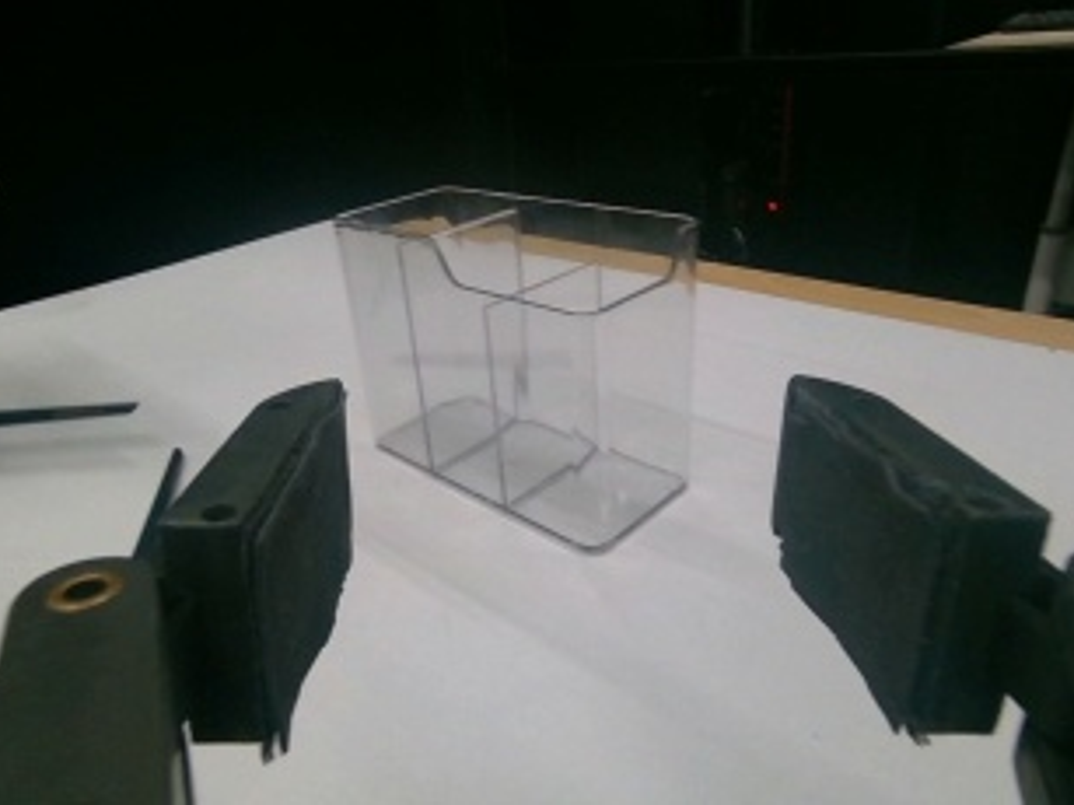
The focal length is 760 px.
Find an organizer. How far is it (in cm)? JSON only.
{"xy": [519, 369], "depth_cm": 24.4}
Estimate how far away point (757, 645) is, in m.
0.214
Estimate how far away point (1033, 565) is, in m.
0.066
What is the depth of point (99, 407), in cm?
36.6
